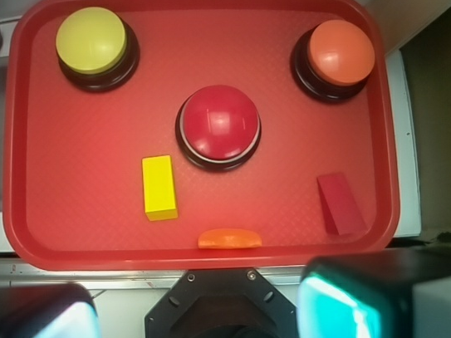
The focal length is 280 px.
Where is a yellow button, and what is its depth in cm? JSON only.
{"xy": [92, 41], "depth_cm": 26.8}
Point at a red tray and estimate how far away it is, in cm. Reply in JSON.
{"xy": [77, 144], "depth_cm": 29.2}
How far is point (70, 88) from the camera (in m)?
0.30
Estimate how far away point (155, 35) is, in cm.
30.1
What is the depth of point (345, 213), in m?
0.28
